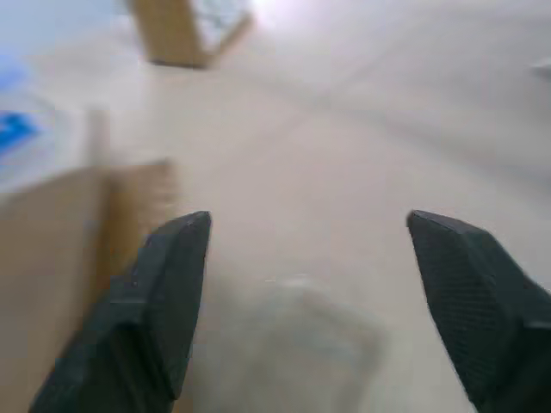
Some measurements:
[INFO] est. distance the case at pixel x=293, y=336 to the spot at x=496, y=343: 10.1 cm
[INFO] closer to viewer the spot at x=154, y=290 vs the case at pixel x=293, y=336: the spot at x=154, y=290
[INFO] distance from camera to the spot at x=181, y=361: 7.1 cm
[INFO] the spot at x=294, y=356 observed depth: 14.5 cm
[INFO] distance the spot at x=181, y=361 to the spot at x=386, y=57: 32.1 cm
[INFO] nearer item, the spot at x=344, y=307 vs the spot at x=496, y=343: the spot at x=496, y=343
[INFO] distance from camera to the spot at x=386, y=57: 31.3 cm
